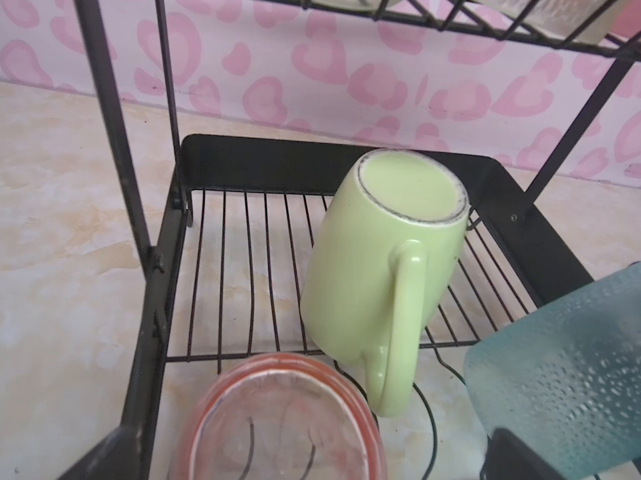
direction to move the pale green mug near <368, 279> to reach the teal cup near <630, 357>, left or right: right
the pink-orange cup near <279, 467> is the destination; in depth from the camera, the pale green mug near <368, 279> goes closer
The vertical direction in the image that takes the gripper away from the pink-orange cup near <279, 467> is up.
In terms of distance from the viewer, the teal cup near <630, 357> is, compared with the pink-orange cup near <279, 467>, farther.
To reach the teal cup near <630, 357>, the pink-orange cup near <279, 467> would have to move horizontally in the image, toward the right.
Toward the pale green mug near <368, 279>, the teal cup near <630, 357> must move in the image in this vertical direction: up.
